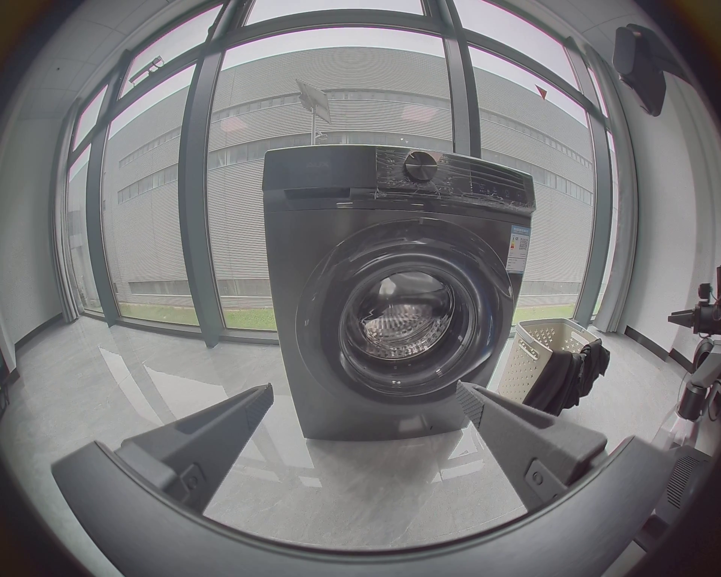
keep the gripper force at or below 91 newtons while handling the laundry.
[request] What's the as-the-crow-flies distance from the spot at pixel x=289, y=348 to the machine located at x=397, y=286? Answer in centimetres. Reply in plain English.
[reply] From the spot at pixel x=289, y=348 to the machine located at x=397, y=286 it is 28.3 centimetres.
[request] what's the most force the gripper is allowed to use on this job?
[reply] 91 newtons
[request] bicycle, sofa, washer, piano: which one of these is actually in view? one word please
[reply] washer
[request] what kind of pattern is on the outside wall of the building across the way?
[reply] thin horizontal lines
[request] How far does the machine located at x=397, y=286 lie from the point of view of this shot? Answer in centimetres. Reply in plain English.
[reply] The depth of the machine located at x=397, y=286 is 42.1 centimetres.
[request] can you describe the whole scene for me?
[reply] a dark front-loading washing machine stands on a shiny grey tiled floor in front of tall curved-looking windows, with a big grey building outside. to its right is a light-coloured basket with black fabric hanging over the side. two dark gripper fingers reach in from the bottom of the view.
